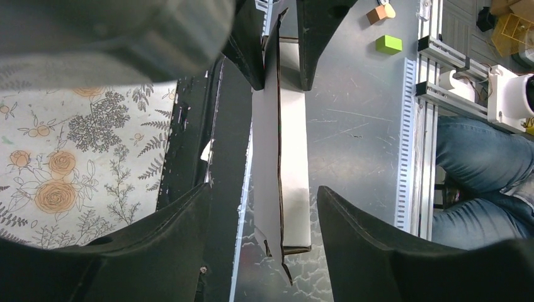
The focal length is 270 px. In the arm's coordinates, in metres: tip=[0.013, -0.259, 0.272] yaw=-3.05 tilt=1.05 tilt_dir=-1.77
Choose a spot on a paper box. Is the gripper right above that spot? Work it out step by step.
Paper box: at (283, 234)
Where the gripper would land: (184, 184)
Gap right in the picture ~ 0.010 m
Gap up in the picture ~ -0.025 m
Picture right, in the arm's axes = (cos(yaw), sin(yaw)) = (cos(-3.05), sin(-3.05)) = (-0.996, -0.091)
Picture up, in the arm's axes = (-sin(yaw), cos(yaw)) = (0.091, -0.996)
Move = gap right * picture right + gap up * picture up = 0.010 * (-0.996, -0.091) + (-0.025) * (0.091, -0.996) = (-0.012, 0.024) m
Goal = tip + move = (0.013, -0.259) + (-0.012, 0.024) = (0.001, -0.235) m
Distance to move = sqrt((-0.012)**2 + 0.024**2) = 0.027 m
Lined up (within 0.02 m)? 0.027 >= 0.02, so no
